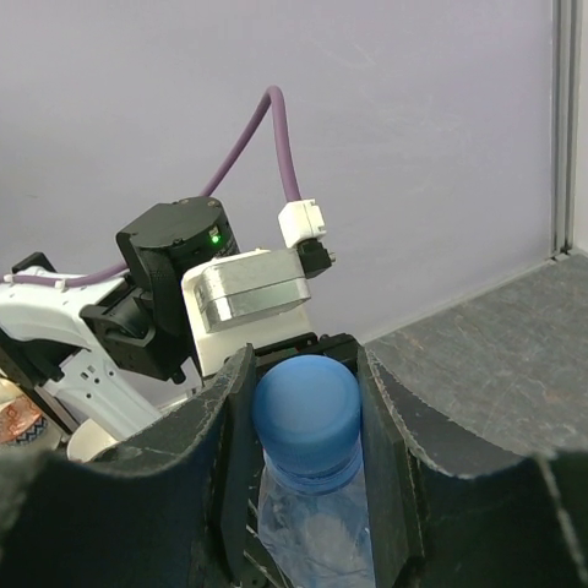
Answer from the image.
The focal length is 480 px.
<question>If the picture were flipped upside down, would the blue-labelled bottle at [314, 532] be above the blue cap at [306, 401]?
[A] no [B] yes</question>
<answer>B</answer>
<question>If a gradient fades the image to black at its top edge, which of the blue cap at [306, 401] or the blue-labelled bottle at [314, 532] would be dimmed more?
[A] the blue-labelled bottle [B] the blue cap</question>
<answer>B</answer>
